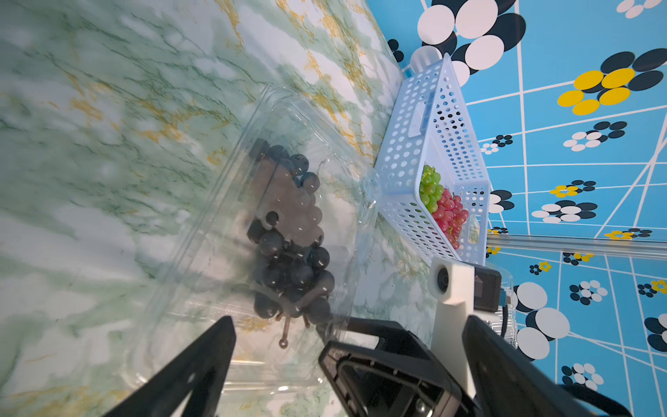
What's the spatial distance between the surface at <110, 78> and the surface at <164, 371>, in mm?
166
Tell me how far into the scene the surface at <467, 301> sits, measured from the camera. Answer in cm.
18.0
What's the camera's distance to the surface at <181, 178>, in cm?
16.8
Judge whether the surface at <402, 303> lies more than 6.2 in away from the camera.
Yes.
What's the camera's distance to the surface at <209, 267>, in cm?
17.8
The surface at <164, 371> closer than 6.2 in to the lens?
Yes.
